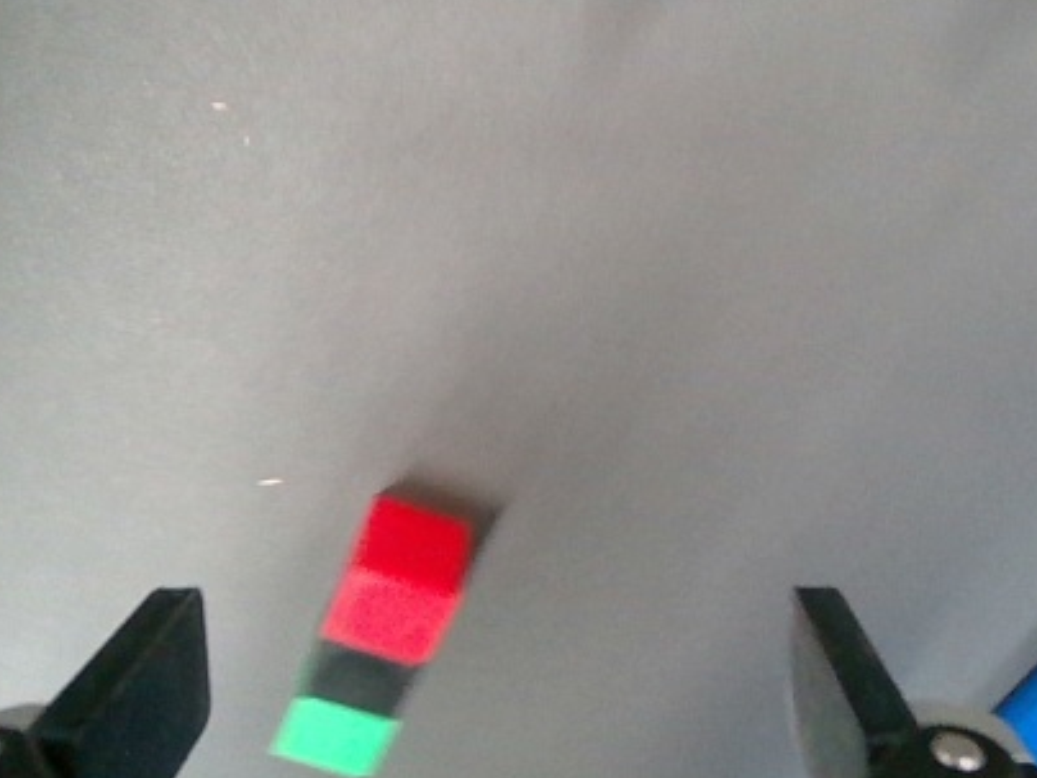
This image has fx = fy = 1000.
Q1. Is the red cube near 396,596 small enough across to fit a 2 cm opening?
A) No B) Yes
A1. A)

Q2. What distance separates the red cube near 396,596 from the camera?
A) 7.6 cm B) 30.1 cm C) 60.1 cm D) 15.1 cm
A2. B)

Q3. What's the z-distance of the green cube near 334,738 from the camera?
A) 19.8 cm B) 92.6 cm C) 33.1 cm D) 55.4 cm
A3. C)

Q4. Okay, and how long is the red cube near 396,596?
A) 7.6 cm B) 4.8 cm C) 11.9 cm
A4. B)

